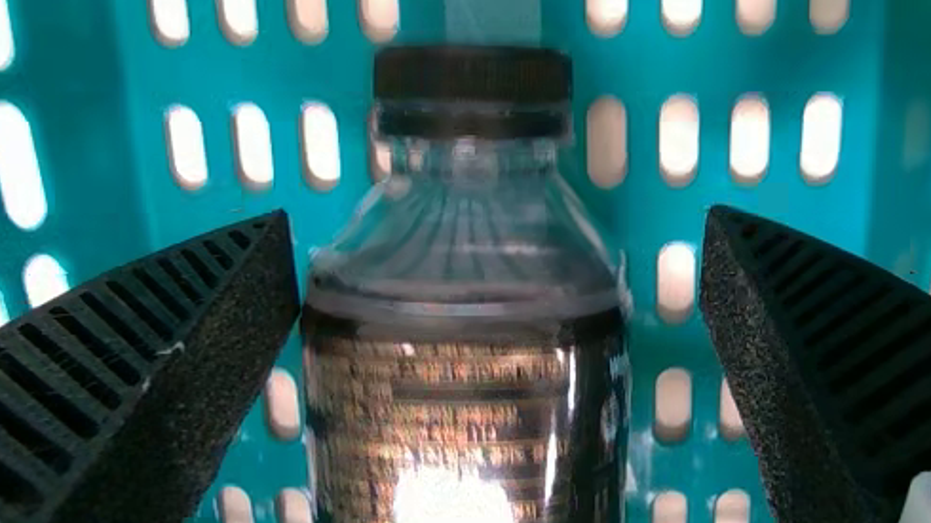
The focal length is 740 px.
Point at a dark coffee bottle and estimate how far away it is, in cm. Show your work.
Location: (451, 453)
Opposite edges: (304, 371), (627, 371)
Apparent size = 627 - 304 = 323 px
Physical size ≈ 6.1 cm
Depth = focal length · physical size / apparent size = 740 · 6.1 / 323 = 14.0 cm
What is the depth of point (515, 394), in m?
0.131
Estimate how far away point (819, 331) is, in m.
0.099
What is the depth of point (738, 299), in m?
0.116
